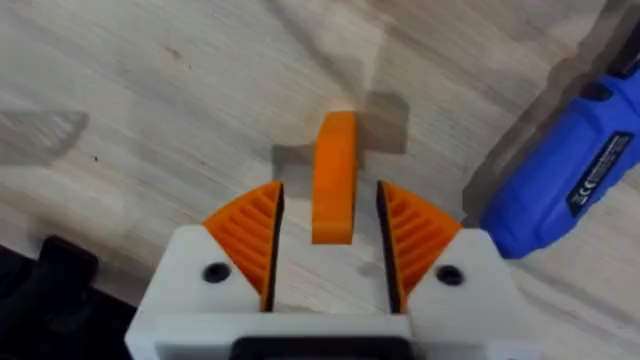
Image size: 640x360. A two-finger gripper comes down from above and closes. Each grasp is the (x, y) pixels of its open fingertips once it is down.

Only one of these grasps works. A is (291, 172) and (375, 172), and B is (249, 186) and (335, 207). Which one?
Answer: A

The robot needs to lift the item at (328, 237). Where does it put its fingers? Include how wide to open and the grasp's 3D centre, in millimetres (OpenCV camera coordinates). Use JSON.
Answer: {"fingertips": [[295, 181], [373, 178]], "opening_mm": 41, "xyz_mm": [5, 3, 191]}

